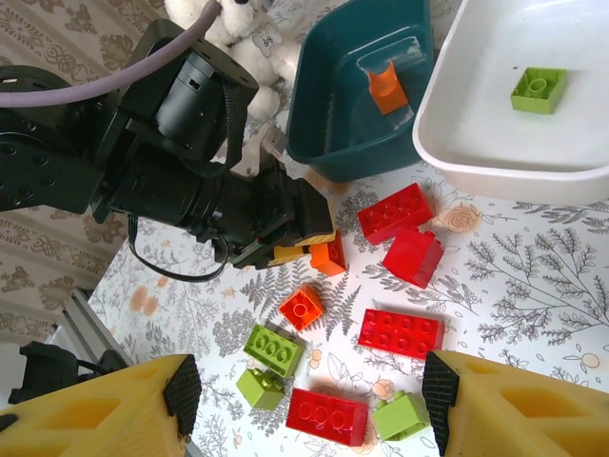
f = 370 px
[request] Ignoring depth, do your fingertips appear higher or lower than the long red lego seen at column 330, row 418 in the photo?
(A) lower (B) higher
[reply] (B) higher
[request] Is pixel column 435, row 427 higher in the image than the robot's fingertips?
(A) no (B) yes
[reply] (A) no
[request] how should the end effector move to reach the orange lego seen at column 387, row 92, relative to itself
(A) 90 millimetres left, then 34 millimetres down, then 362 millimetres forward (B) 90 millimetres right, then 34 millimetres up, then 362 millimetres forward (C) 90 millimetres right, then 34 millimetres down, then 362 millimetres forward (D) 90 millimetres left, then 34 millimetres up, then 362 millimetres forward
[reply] (B) 90 millimetres right, then 34 millimetres up, then 362 millimetres forward
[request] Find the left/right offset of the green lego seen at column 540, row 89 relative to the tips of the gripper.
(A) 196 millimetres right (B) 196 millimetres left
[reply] (A) 196 millimetres right
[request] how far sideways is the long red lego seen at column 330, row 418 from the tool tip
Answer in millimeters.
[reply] 18 millimetres right
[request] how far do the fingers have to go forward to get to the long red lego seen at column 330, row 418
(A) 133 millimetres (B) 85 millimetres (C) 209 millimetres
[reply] (A) 133 millimetres
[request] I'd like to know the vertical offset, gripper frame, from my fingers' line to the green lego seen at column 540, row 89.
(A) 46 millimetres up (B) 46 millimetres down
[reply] (A) 46 millimetres up
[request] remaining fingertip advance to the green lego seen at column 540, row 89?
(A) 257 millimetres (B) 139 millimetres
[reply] (A) 257 millimetres
